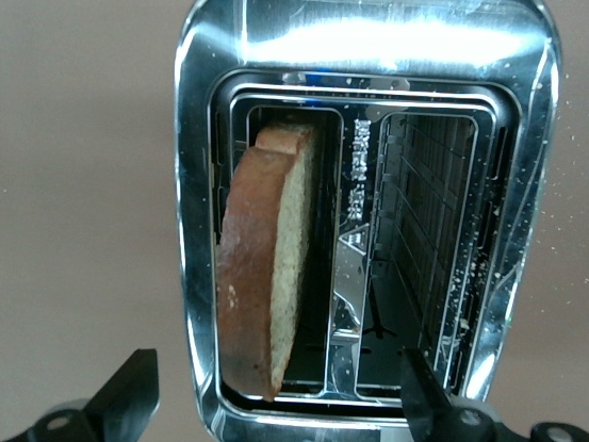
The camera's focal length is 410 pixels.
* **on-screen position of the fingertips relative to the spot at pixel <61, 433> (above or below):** above
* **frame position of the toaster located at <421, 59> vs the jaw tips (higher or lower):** higher
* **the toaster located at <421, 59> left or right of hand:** right
